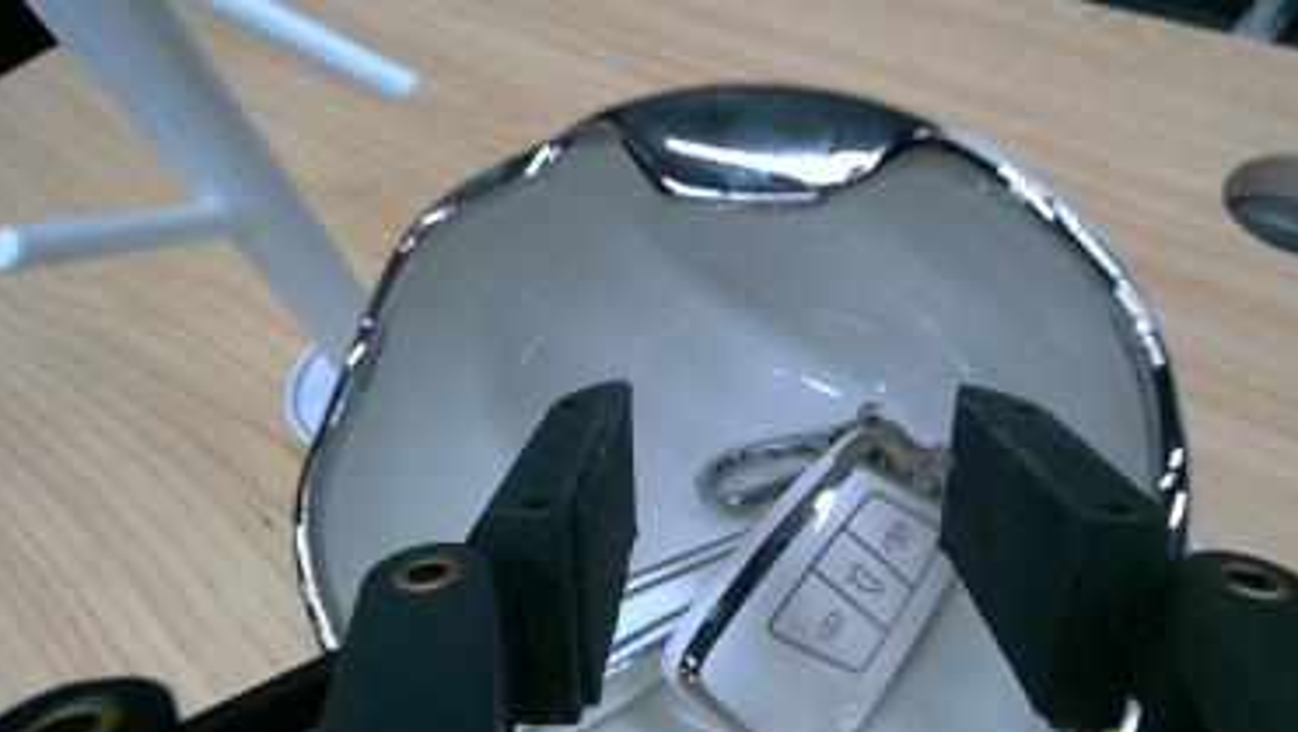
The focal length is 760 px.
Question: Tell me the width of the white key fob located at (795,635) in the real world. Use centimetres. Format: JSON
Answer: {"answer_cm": 3.8}

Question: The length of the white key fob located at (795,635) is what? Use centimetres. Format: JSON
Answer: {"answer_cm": 6.2}

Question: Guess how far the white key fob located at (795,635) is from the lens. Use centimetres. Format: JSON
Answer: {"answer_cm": 13.9}

